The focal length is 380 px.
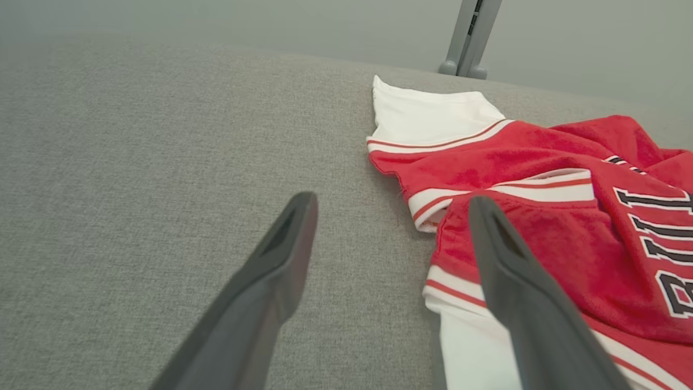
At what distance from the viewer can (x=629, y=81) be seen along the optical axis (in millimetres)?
813

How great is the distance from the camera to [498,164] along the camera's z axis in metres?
0.265

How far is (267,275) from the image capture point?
0.263 ft

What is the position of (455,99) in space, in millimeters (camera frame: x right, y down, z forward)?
(110, -97, 374)

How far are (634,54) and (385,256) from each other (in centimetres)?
88.7

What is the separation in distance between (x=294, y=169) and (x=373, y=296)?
112mm

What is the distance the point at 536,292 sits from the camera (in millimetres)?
72

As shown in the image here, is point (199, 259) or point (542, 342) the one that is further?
point (199, 259)

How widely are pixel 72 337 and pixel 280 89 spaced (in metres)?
0.251

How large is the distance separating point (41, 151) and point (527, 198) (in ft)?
1.053

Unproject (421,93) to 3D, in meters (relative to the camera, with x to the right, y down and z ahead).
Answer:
(0.077, -0.104, 0.382)

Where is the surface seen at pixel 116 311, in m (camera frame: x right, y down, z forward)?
(-0.114, 0.058, 0.198)

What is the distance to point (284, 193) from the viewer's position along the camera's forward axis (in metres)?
0.261

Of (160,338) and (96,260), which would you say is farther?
(96,260)

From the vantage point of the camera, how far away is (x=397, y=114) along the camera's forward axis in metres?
0.339

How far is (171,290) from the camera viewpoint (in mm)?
208

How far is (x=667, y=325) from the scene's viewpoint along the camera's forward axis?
19.0 centimetres

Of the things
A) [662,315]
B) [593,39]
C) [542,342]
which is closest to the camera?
[542,342]

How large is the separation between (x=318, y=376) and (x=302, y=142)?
17.5 cm

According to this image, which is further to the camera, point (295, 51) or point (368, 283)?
point (295, 51)

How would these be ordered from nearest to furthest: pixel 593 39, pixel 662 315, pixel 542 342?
pixel 542 342 → pixel 662 315 → pixel 593 39

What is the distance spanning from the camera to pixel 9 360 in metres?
0.179

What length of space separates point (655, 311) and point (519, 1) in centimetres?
72.0
